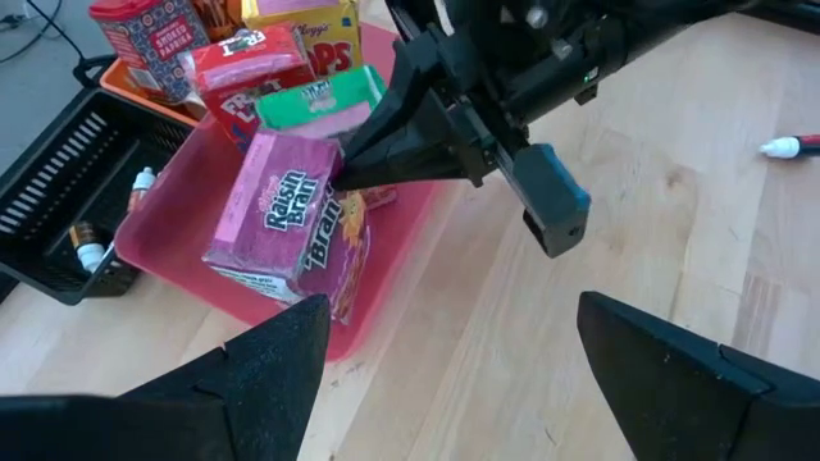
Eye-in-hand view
The approach depth from the fingertips to the pink bin at (180, 256) is about 214 millimetres.
From the end effector fingertips to the black basket at (64, 167) it is 382 millimetres.
Measured sideways from the fingers, the position of the pink bin at (180, 256) is 202 millimetres left.
